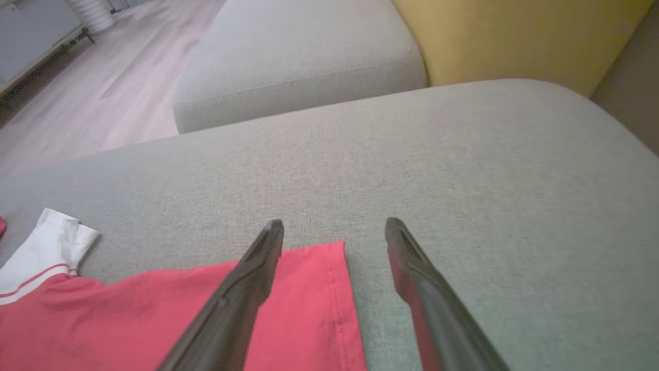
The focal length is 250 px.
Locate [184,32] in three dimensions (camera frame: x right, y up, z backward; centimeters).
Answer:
(-109.6, 130.6, -186.5)

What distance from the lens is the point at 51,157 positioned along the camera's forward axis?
1150mm

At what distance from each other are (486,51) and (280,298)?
483 mm

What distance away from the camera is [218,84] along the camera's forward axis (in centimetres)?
52.3

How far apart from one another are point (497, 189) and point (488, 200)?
0.017 meters

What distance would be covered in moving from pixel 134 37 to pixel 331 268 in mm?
2893

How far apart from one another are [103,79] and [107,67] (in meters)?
0.219

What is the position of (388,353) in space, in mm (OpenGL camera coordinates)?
(40, -101, -173)

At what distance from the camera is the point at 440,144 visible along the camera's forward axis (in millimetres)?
278

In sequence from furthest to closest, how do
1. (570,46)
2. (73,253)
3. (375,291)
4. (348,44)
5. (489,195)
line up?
(348,44) → (570,46) → (73,253) → (489,195) → (375,291)

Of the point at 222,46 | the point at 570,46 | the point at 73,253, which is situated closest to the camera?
the point at 73,253

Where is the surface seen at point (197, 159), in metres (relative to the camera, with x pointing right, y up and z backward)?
(-0.173, 0.061, -0.330)

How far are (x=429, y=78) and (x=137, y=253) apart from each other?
57.8 centimetres

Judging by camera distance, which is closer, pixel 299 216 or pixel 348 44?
pixel 299 216

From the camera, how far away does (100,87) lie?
1.536 metres

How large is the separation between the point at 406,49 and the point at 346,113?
27.8 centimetres

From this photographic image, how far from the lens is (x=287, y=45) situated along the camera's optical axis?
0.539 m

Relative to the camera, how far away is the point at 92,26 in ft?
7.640

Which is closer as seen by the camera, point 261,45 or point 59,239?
point 59,239

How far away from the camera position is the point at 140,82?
4.806 ft

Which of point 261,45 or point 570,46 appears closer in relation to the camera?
point 570,46

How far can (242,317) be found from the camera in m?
0.071

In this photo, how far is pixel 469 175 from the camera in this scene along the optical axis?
0.247 meters
